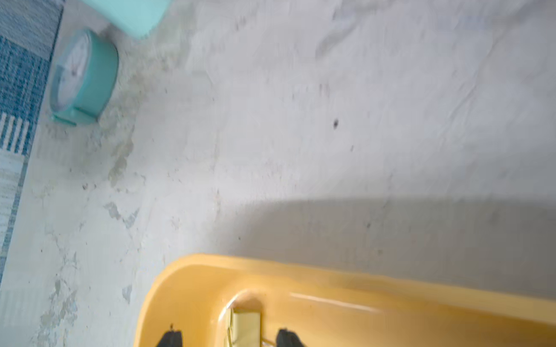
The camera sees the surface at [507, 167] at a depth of 6.3 inches.
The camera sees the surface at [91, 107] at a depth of 14.2 inches.
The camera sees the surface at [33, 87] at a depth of 21.5 inches.
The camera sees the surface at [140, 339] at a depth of 6.2 inches.
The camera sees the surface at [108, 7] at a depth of 12.4 inches.
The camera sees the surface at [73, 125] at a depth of 15.9 inches.
